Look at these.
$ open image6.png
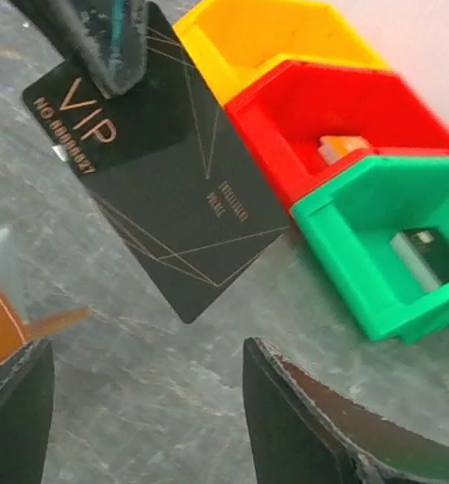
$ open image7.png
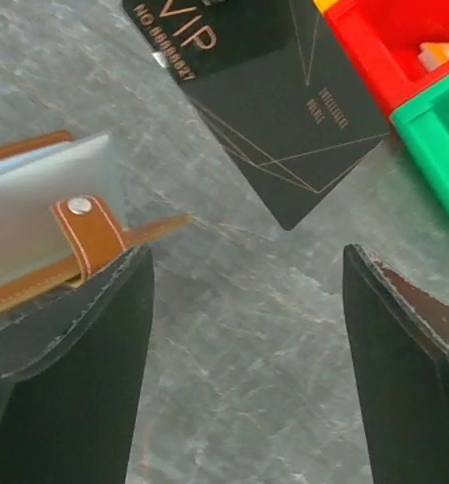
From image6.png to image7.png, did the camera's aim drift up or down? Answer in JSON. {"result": "down"}
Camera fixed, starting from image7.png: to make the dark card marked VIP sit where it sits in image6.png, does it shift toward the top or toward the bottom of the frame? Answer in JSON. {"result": "toward the bottom"}
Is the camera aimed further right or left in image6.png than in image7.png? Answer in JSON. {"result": "right"}
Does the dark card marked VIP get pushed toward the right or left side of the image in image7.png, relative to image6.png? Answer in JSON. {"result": "right"}
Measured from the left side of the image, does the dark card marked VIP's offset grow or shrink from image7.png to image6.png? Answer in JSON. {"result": "shrink"}
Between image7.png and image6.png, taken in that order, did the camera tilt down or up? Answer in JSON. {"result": "up"}
